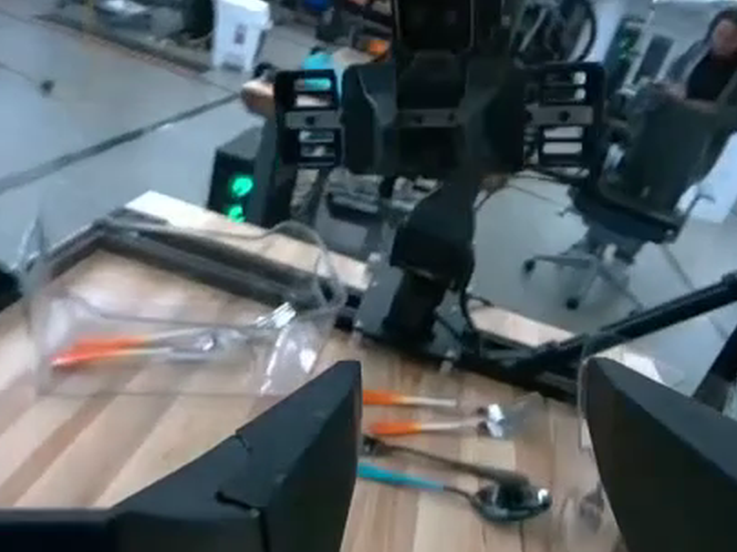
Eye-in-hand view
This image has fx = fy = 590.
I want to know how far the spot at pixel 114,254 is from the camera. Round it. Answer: The camera is 70 cm from the spot at pixel 114,254.
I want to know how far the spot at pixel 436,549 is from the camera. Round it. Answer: Depth: 45 cm.
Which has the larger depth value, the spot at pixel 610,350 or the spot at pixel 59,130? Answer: The spot at pixel 59,130 is further.
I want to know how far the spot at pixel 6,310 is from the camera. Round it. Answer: Somewhere near 57 cm.
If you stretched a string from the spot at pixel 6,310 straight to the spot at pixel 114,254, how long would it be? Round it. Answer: Close to 15 cm.
